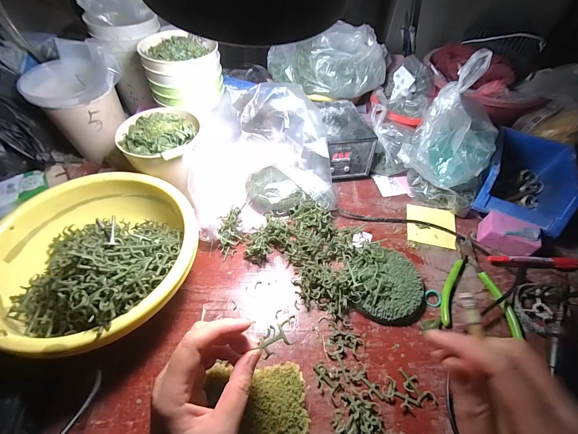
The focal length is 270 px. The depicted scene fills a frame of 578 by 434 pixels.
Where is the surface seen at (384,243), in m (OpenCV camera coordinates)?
(0.151, 0.042, 0.427)

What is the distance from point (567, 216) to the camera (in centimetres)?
40.0

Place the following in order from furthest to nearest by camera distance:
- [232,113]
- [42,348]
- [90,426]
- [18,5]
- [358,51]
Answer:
1. [18,5]
2. [358,51]
3. [232,113]
4. [90,426]
5. [42,348]

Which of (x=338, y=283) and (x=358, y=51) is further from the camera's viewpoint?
(x=358, y=51)

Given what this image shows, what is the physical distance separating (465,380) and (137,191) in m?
0.426

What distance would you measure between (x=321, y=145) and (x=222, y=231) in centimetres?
20.1

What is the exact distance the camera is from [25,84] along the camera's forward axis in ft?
1.385

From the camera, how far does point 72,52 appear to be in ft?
1.511

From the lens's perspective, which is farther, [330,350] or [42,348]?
[330,350]

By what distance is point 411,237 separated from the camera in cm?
43.6

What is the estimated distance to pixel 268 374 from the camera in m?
0.281

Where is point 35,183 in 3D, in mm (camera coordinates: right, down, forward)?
(-416, -54, 444)

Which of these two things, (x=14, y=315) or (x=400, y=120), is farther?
(x=400, y=120)

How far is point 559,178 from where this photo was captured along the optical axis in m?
0.457

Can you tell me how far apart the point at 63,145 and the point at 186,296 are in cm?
39.2

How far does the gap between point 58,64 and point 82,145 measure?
13.4 centimetres

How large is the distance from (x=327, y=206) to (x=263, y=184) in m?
0.112

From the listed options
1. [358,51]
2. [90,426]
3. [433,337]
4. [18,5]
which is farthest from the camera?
[18,5]

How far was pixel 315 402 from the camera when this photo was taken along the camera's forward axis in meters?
0.300

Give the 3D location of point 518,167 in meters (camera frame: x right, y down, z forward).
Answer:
(0.418, -0.090, 0.494)

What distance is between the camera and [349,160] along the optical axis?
1.544ft

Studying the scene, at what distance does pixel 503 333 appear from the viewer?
0.348 m

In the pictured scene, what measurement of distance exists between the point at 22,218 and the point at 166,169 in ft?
0.586
